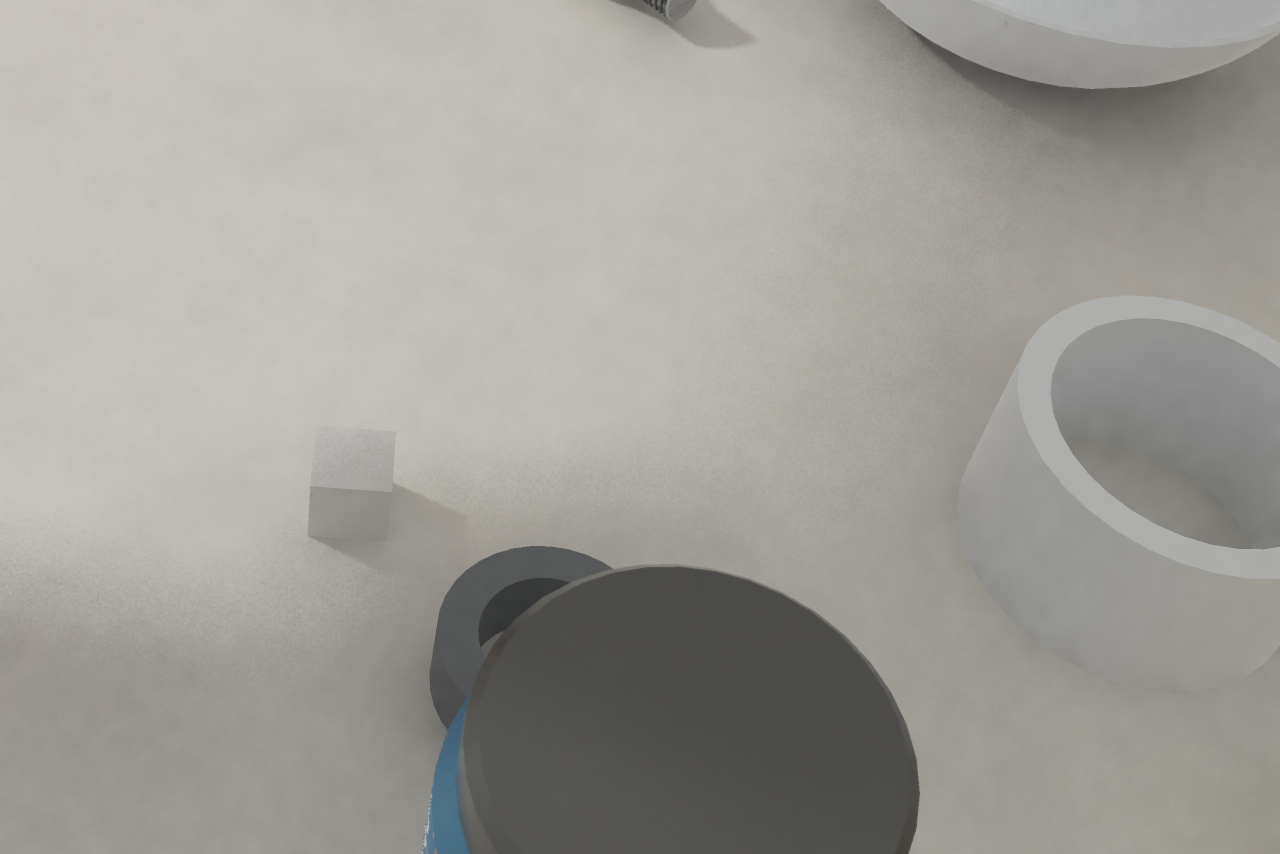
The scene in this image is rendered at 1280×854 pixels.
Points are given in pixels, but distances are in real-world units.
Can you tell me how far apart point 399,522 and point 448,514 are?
0.041ft

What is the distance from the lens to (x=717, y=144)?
1.790 ft

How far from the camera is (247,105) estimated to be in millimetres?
518

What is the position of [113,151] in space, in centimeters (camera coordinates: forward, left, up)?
(49.4, 15.1, 7.9)

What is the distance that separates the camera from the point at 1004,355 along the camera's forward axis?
0.504m

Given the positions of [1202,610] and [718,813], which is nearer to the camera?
[718,813]

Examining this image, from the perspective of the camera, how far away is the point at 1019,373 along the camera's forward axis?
42.8cm

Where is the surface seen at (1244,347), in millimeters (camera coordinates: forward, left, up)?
(451, -159, 21)

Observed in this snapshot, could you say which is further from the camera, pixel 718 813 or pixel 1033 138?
pixel 1033 138

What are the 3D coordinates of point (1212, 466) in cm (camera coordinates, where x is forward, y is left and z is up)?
(47.7, -15.9, -1.1)

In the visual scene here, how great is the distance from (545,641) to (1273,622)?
232 millimetres

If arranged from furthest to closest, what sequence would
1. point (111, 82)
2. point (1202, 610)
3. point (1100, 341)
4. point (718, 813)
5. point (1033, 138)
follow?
1. point (1033, 138)
2. point (111, 82)
3. point (1100, 341)
4. point (1202, 610)
5. point (718, 813)

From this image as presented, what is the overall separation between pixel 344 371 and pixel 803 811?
0.243m

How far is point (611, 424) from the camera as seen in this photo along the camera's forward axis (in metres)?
0.458

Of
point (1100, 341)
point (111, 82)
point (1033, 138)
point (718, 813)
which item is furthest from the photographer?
point (1033, 138)

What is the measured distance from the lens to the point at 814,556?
440 millimetres

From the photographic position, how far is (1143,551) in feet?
1.304

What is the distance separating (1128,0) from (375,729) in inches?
16.41

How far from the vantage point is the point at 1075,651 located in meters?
0.428

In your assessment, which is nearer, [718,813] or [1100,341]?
[718,813]

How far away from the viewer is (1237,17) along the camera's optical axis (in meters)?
0.609

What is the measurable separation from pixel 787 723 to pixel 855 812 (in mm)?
17
